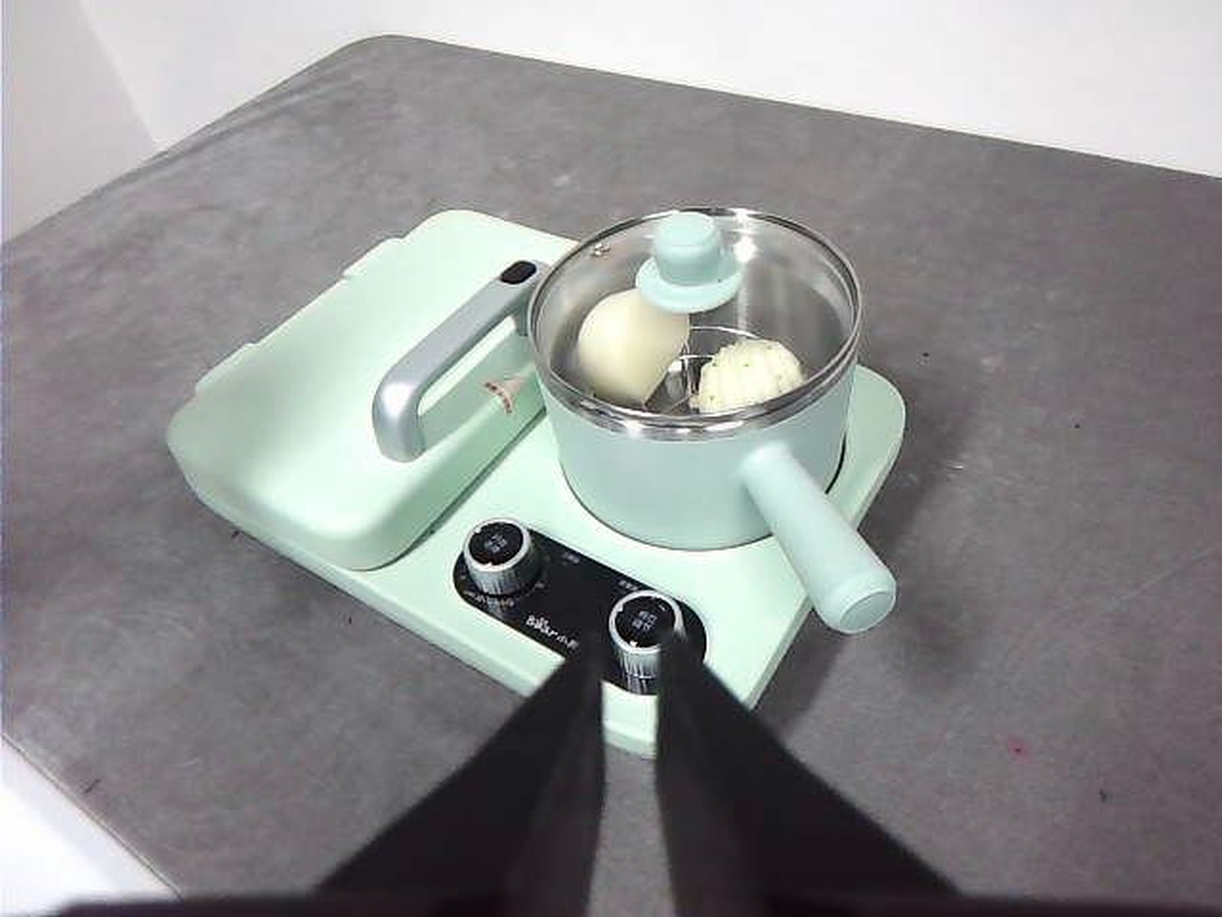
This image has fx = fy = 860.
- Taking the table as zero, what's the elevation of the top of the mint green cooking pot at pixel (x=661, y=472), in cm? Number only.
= 18.3
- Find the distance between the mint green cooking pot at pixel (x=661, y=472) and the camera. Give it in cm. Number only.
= 38.1
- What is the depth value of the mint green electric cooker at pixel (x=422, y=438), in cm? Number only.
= 43.5
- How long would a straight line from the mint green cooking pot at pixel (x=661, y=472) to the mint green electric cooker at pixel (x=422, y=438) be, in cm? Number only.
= 13.1
